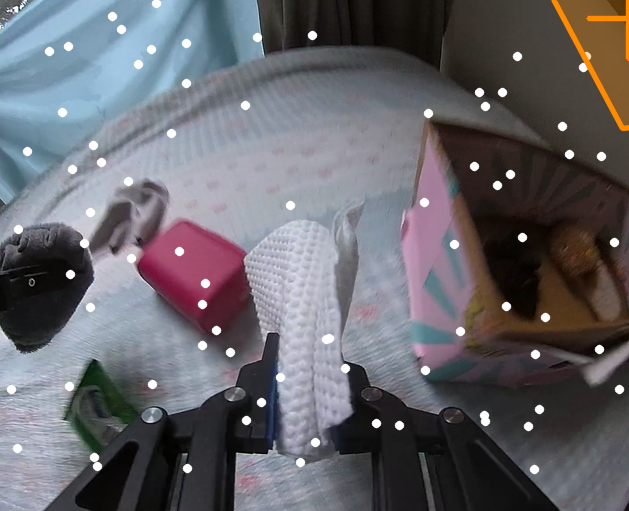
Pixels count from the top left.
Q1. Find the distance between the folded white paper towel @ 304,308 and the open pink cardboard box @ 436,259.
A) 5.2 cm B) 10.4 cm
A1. B) 10.4 cm

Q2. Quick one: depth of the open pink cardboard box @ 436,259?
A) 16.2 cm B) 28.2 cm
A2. A) 16.2 cm

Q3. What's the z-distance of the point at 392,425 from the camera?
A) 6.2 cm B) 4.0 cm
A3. A) 6.2 cm

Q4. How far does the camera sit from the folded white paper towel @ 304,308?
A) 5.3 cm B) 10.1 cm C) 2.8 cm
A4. B) 10.1 cm

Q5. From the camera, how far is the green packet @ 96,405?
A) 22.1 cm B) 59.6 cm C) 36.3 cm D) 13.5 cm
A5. D) 13.5 cm

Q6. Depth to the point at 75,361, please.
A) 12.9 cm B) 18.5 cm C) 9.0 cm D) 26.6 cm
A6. B) 18.5 cm

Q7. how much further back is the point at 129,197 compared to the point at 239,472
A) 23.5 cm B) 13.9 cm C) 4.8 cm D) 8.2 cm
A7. B) 13.9 cm

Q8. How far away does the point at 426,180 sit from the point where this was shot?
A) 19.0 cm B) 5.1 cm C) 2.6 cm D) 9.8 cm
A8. A) 19.0 cm

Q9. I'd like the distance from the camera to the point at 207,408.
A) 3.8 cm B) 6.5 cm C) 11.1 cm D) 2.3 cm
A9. B) 6.5 cm

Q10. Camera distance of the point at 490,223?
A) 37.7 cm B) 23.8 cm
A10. B) 23.8 cm

